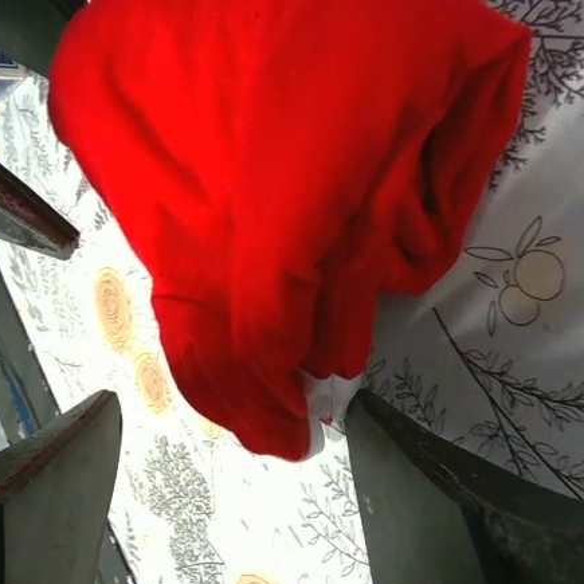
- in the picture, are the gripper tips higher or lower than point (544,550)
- In the picture, the gripper tips appear higher than point (544,550).
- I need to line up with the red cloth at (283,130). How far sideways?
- Around 0.9 cm right.
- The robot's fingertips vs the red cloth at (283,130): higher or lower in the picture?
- The robot's fingertips are lower in the picture.
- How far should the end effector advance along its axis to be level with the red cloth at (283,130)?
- The red cloth at (283,130): 0.8 cm.
